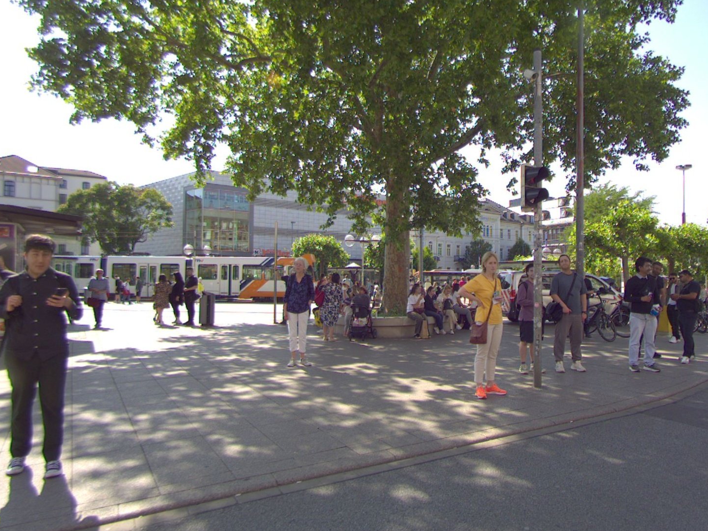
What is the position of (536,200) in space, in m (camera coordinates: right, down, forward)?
(2.51, -0.85, 6.41)

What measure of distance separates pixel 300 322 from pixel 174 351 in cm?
277

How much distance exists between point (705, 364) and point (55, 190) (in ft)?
287

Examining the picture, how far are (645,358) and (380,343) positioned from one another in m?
5.06

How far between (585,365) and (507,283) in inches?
344

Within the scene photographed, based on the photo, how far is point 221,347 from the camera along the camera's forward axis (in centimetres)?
985

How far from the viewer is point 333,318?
12.5 m

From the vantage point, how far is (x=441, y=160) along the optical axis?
11.5 metres

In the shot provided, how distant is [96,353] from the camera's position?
9131mm

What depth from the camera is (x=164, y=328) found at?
13253 mm

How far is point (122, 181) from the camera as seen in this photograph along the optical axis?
60.3m

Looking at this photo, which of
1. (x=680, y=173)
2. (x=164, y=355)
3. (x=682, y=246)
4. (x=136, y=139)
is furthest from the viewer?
(x=680, y=173)

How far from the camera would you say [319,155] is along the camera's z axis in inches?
496

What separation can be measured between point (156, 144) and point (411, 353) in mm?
12675

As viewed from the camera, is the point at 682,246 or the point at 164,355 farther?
the point at 682,246

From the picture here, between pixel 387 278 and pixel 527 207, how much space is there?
31.4 feet

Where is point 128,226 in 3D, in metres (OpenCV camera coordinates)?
(-26.68, -4.46, 60.21)

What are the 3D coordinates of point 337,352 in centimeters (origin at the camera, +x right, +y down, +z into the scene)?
(-29, 161, 931)

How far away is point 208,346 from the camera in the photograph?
9917 millimetres

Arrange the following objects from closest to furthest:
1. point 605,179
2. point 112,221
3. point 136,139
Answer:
point 136,139
point 112,221
point 605,179

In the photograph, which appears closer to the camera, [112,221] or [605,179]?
[112,221]

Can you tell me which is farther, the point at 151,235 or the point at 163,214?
the point at 151,235

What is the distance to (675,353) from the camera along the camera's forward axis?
28.6 feet
